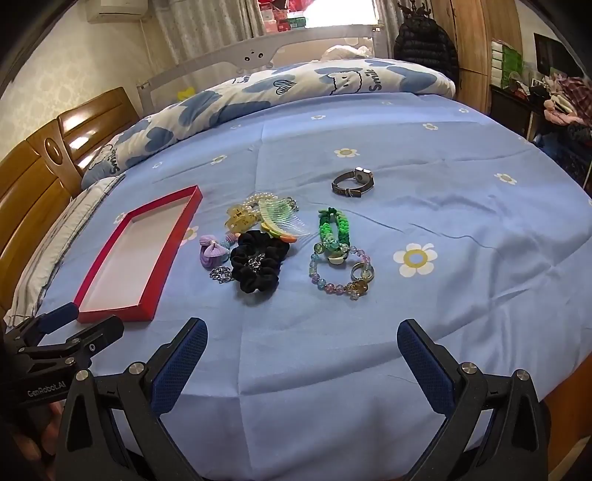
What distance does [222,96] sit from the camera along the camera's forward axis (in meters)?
0.780

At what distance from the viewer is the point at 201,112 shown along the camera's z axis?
777 millimetres

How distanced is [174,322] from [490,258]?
0.347 m

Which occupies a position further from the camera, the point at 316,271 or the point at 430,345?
the point at 316,271

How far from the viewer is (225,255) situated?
0.272m

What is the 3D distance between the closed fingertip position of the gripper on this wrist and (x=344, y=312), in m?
0.075

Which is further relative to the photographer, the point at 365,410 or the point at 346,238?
the point at 346,238

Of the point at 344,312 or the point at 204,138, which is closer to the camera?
the point at 344,312

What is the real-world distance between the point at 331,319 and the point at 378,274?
0.065 metres

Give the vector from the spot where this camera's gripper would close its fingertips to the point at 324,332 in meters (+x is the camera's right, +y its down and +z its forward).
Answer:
(0.019, 0.029, 0.053)

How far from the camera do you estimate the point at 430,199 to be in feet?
0.918

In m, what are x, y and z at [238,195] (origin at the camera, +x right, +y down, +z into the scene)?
(-0.110, -0.103, 0.383)

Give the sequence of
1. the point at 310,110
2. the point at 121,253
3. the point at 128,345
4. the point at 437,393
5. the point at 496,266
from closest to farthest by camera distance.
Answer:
1. the point at 437,393
2. the point at 496,266
3. the point at 128,345
4. the point at 121,253
5. the point at 310,110

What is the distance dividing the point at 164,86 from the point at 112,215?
1.437m

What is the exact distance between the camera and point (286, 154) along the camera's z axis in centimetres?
46.0

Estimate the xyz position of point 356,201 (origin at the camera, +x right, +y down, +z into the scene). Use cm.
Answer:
(7.8, -7.4, 30.7)

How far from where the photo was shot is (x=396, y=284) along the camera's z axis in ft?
0.655

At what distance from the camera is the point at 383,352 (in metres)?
0.157

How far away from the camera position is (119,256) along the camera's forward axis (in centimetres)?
33.8

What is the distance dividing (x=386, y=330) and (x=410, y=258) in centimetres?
8.6

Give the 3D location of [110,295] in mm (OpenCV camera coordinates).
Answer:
(-308, 66, 267)

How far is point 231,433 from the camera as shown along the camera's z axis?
0.130 m

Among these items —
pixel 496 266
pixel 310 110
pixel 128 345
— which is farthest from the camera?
pixel 310 110

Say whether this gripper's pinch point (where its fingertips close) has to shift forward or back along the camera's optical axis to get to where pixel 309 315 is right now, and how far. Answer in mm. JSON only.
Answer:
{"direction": "forward", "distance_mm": 69}

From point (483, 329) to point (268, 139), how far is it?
2.002 feet

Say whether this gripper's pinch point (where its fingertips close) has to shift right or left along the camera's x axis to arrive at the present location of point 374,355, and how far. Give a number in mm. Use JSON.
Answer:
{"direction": "right", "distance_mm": 55}

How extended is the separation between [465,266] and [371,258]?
101 millimetres
